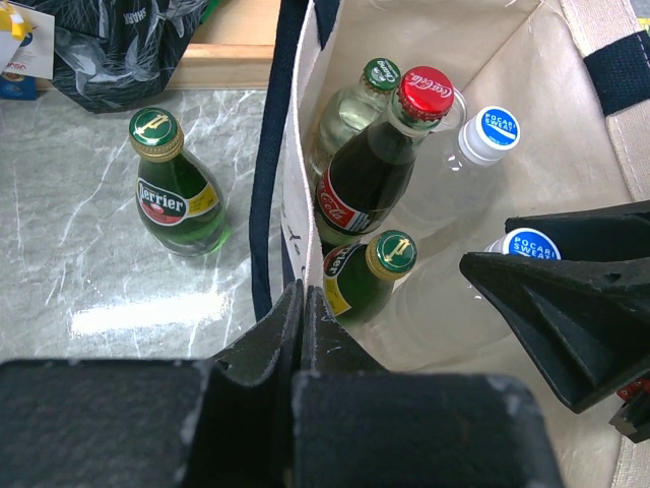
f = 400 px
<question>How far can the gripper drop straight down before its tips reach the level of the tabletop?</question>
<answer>24.5 centimeters</answer>
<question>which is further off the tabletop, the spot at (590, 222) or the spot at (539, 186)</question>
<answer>the spot at (590, 222)</answer>
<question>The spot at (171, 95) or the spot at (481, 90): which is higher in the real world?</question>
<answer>the spot at (481, 90)</answer>
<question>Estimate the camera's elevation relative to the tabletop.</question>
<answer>39.2 centimeters</answer>
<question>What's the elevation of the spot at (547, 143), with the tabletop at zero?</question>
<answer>19.3 centimeters</answer>
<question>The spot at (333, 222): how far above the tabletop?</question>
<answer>11.6 centimeters</answer>
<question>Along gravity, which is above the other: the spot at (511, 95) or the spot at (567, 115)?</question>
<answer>the spot at (567, 115)</answer>
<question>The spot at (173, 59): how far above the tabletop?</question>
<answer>5.2 centimeters</answer>
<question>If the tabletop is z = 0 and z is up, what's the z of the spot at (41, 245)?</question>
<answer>0.0 centimeters</answer>
